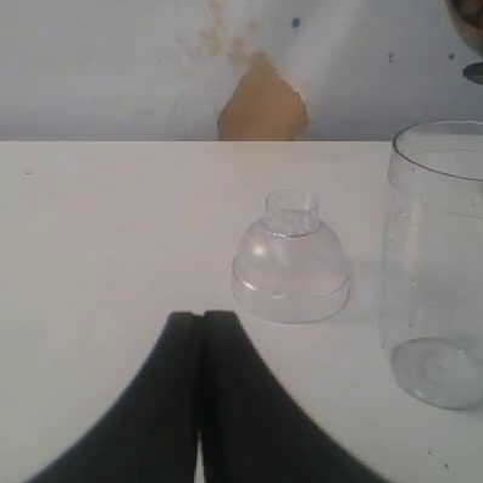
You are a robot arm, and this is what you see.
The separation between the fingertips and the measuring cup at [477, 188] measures 16.3 cm.
